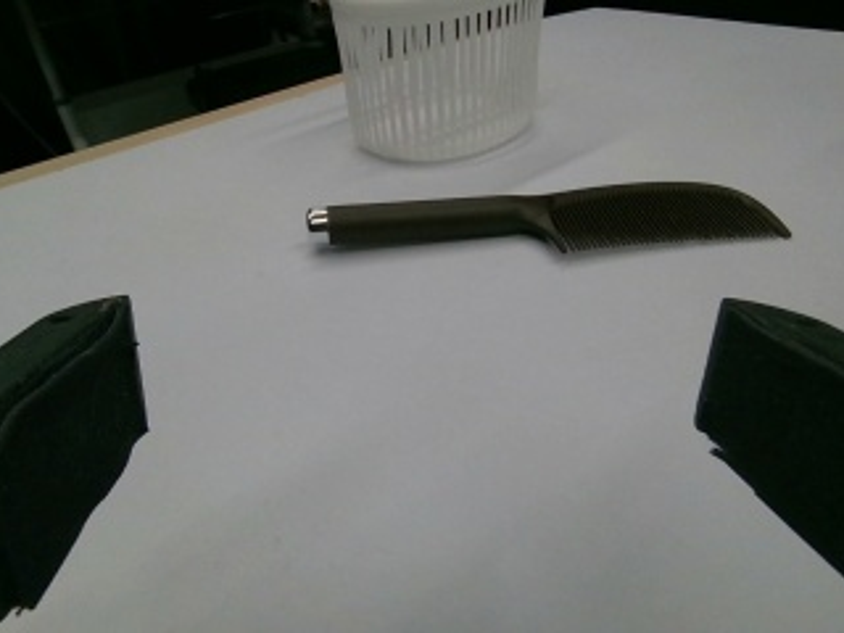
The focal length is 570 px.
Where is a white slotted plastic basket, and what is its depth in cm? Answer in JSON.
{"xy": [439, 56], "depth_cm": 30.8}
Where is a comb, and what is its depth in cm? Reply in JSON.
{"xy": [629, 214], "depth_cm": 27.1}
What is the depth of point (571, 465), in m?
0.170
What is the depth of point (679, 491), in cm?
16.0
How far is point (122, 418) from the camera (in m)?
0.086
